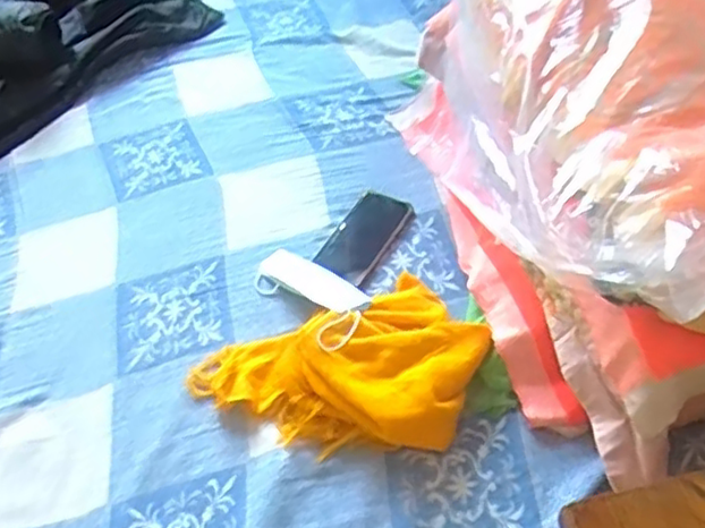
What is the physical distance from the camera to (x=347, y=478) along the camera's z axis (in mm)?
787

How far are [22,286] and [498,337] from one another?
2.126ft

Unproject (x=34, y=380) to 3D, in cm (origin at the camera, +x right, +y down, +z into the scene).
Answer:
(-39.4, 14.4, 91.9)

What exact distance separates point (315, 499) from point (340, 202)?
1.448ft

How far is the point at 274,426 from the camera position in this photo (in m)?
0.83

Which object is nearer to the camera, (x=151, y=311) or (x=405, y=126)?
(x=151, y=311)

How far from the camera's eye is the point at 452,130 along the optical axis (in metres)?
1.00

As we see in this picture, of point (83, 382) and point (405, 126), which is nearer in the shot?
point (83, 382)

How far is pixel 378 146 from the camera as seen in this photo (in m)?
1.14

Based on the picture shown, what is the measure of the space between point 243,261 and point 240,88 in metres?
0.38

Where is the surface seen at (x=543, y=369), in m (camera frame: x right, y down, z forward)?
(0.210, 0.116, 0.813)

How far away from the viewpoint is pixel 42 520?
79.7 cm

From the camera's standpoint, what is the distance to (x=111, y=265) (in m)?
1.01

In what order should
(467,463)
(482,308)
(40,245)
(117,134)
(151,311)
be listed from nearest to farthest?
(467,463) < (482,308) < (151,311) < (40,245) < (117,134)

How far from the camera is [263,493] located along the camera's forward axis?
78.2 cm

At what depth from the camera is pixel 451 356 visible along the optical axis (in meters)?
0.81

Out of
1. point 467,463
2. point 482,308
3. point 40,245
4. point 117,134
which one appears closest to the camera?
point 467,463

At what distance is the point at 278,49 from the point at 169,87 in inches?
8.20

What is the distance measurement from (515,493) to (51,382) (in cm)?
56.8

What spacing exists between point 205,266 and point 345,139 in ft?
1.02

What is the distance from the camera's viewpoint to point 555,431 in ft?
2.60

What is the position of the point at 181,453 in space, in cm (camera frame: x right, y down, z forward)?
(-19.2, 21.4, 83.4)

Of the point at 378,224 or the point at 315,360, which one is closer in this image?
the point at 315,360
